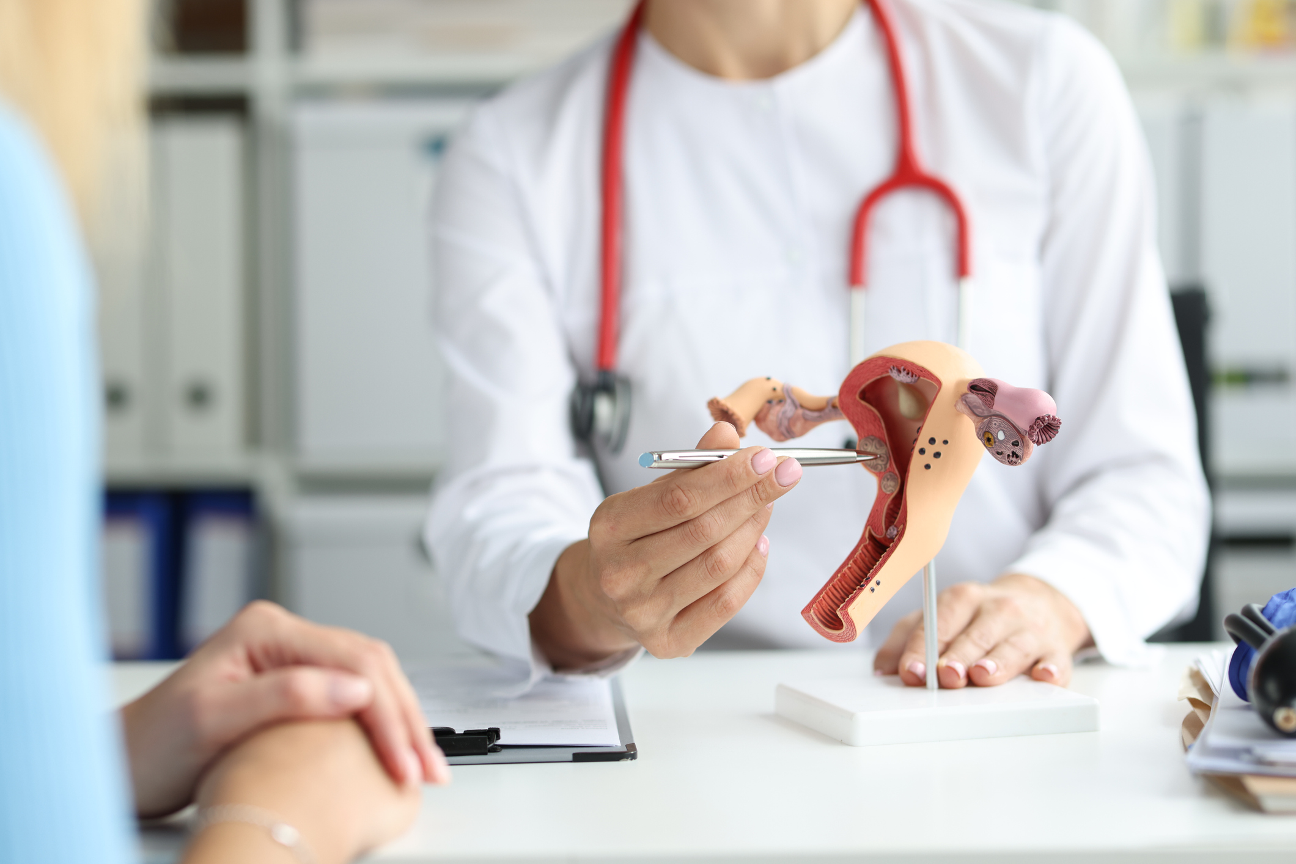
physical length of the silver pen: 12.1cm
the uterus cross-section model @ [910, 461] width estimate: 16.3cm
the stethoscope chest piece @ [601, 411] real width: 4.1cm
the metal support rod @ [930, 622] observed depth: 95.0cm
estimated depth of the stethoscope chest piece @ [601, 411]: 124.8cm
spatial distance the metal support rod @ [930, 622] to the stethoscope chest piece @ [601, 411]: 37.2cm
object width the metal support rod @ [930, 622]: 0.6cm
